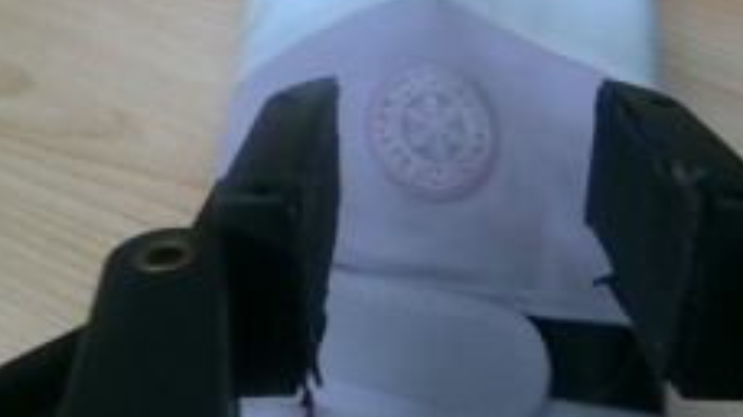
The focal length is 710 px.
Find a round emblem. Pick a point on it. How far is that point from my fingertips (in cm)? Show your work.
Where the fingertips would meet: pixel (451, 161), depth ≈ 11.2 cm
Round emblem: pixel (431, 135), depth ≈ 15.0 cm
Forward = object depth - fingertip depth = 15.0 - 11.2 = 3.8 cm
Right of the fingertips ≈ -0.1 cm
Down from the fingertips ≈ -0.3 cm
Total distance = √(forward² + right² + down²) = √(3.8² + (-0.1)² + (-0.3)²) = 3.8 cm
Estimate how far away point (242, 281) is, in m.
0.077
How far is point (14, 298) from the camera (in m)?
0.181
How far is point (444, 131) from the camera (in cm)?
15.1
